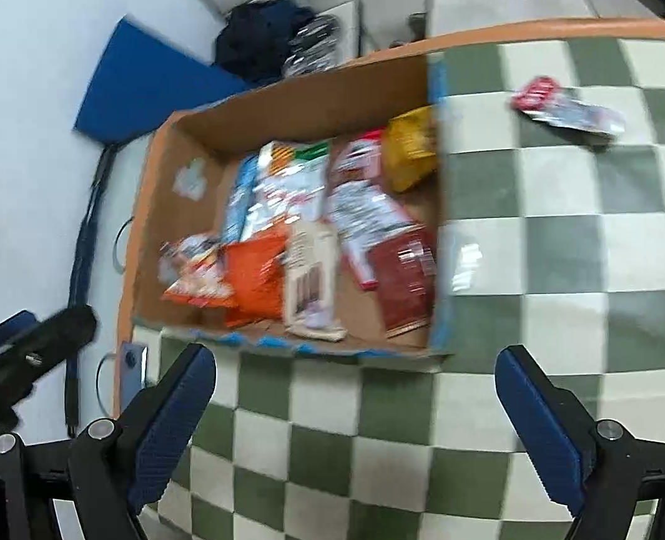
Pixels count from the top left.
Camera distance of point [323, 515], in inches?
Roughly 14.3 in.
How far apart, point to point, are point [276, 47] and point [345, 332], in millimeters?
Roughly 839 mm.
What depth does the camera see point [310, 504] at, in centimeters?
Roughly 37.2 cm.
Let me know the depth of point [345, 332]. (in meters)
Roughly 0.379 m.
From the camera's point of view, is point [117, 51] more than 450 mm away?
Yes.
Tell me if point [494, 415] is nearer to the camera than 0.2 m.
No.
